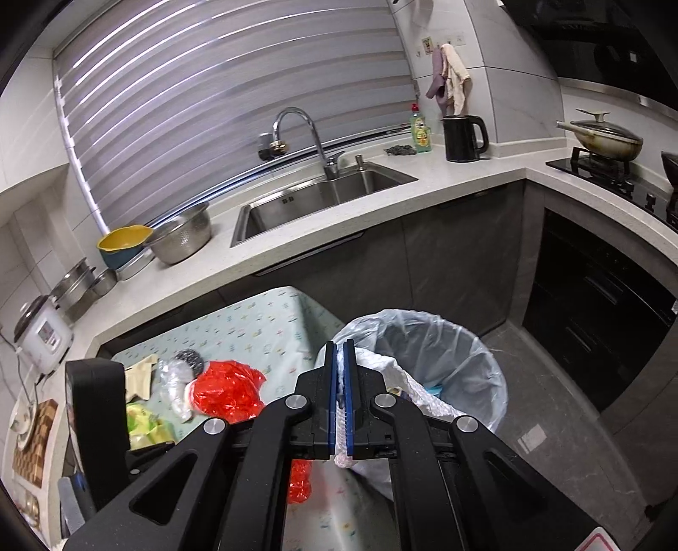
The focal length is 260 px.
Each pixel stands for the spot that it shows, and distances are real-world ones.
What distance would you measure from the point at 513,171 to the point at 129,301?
1.299m

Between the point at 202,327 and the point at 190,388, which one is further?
the point at 202,327

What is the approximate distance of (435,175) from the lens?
712 mm

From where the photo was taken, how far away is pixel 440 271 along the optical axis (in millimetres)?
790

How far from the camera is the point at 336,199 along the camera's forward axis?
1.022 metres

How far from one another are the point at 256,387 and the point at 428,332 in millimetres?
275

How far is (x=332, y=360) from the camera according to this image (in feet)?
0.360

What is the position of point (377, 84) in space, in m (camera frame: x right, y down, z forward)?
(0.167, -0.921, 0.940)

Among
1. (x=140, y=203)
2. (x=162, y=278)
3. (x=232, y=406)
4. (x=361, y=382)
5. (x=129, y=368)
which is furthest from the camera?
(x=140, y=203)

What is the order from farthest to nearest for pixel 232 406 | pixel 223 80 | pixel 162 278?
pixel 223 80 → pixel 162 278 → pixel 232 406

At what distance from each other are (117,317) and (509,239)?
52.87 inches

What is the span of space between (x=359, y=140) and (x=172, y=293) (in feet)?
3.269

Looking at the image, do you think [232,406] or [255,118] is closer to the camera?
[232,406]

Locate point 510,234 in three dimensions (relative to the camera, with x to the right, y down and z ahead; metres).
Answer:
(0.616, -0.182, 0.797)

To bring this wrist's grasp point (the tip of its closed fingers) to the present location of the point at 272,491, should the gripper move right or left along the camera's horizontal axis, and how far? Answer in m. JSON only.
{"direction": "left", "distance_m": 0.017}

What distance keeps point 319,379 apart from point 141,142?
1.284 meters

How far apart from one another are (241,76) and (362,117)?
576mm

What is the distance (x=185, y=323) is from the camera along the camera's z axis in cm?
62.2

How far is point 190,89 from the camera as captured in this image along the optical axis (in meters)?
0.734

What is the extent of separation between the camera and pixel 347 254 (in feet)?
2.183

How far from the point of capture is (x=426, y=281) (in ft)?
2.601

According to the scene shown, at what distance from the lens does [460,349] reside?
14.11 inches

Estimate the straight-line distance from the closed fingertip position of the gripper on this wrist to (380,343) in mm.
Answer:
279

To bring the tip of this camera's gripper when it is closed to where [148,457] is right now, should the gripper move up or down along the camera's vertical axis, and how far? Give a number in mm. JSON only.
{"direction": "down", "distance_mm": 85}

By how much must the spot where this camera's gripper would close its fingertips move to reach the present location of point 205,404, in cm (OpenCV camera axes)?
(-20.0, 13.9, 19.3)

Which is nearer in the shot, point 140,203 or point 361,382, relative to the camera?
point 361,382

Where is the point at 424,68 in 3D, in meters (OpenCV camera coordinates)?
(0.375, -0.973, 0.834)
